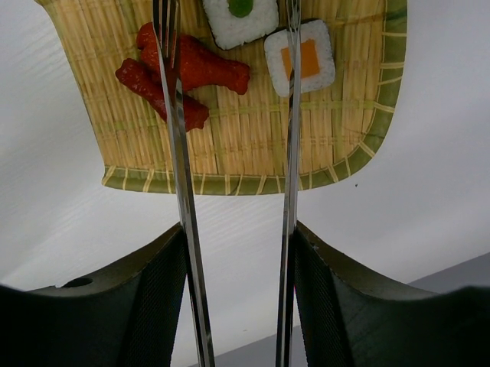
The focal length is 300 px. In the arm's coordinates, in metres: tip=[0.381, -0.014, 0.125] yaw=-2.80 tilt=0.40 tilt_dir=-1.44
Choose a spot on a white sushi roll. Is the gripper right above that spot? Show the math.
White sushi roll: pixel (239, 22)
Where the gripper would land: (229, 159)
Error right in the picture ≈ 0.006 m
Error up in the picture ≈ 0.091 m
Picture right, in the arm's axes = (cos(yaw), sin(yaw)) = (cos(-2.80), sin(-2.80)) = (-0.942, -0.335)
Picture up, in the arm's axes = (-sin(yaw), cos(yaw)) = (0.335, -0.942)
Move = error right × picture right + error up × picture up = 0.006 × (-0.942, -0.335) + 0.091 × (0.335, -0.942) = (0.025, -0.088) m
New position = tip + move = (0.381, -0.014) + (0.025, -0.088) = (0.406, -0.102) m
Length of the move = √(0.025² + (-0.088)²) = 0.091 m
Lined up (within 0.02 m)? 0.091 ≥ 0.02, so no
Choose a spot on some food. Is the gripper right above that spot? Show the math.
Food: pixel (203, 68)
Where the gripper would land: (229, 159)
Error right in the picture ≈ -0.016 m
Error up in the picture ≈ 0.066 m
Picture right, in the arm's axes = (cos(yaw), sin(yaw)) = (cos(-2.80), sin(-2.80)) = (-0.942, -0.335)
Picture up, in the arm's axes = (-sin(yaw), cos(yaw)) = (0.335, -0.942)
Move = error right × picture right + error up × picture up = -0.016 × (-0.942, -0.335) + 0.066 × (0.335, -0.942) = (0.037, -0.057) m
New position = tip + move = (0.381, -0.014) + (0.037, -0.057) = (0.418, -0.071) m
Length of the move = √(0.037² + (-0.057)²) = 0.068 m
Lined up (within 0.02 m)? 0.068 ≥ 0.02, so no
